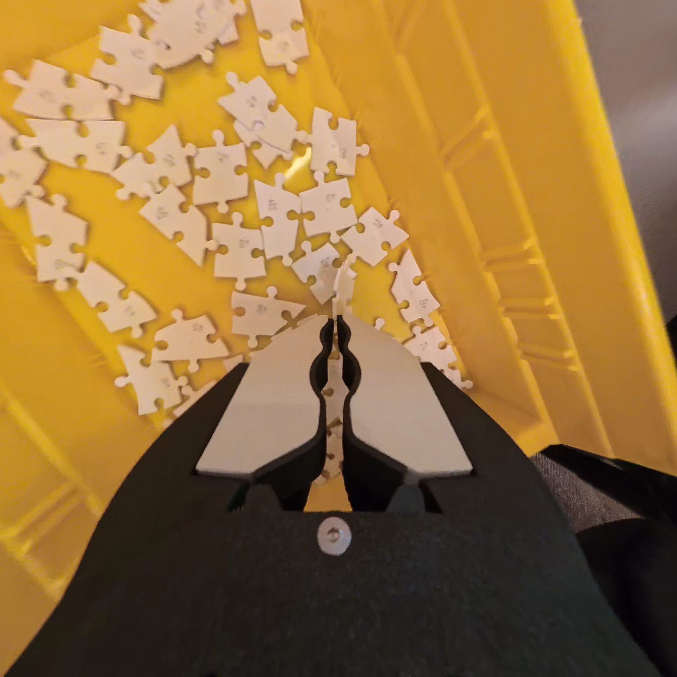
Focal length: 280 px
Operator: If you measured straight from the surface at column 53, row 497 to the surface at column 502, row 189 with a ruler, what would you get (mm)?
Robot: 198 millimeters
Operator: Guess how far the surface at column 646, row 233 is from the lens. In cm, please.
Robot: 19.5 centimeters
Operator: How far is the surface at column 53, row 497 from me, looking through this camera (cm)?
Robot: 10.4 centimeters
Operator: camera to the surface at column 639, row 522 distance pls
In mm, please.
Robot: 239 millimeters
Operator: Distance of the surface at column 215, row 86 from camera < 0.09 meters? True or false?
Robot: False
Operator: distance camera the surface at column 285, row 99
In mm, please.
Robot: 149 millimeters
